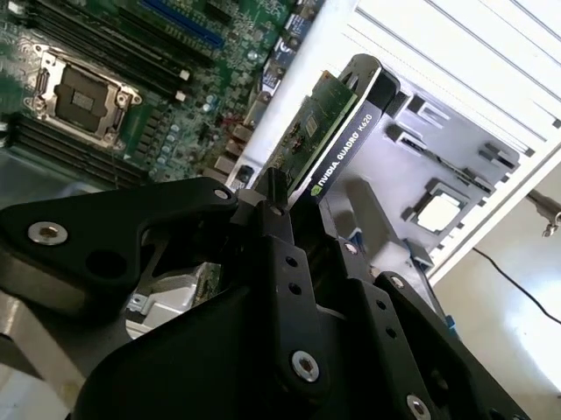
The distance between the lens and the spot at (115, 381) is 5.2 centimeters.
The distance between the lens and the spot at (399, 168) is 41.0 centimeters.
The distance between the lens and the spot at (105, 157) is 37.5 centimeters.
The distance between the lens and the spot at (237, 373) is 6.4 centimeters.
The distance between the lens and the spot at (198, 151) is 37.5 centimeters.
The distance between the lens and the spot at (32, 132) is 35.7 centimeters.
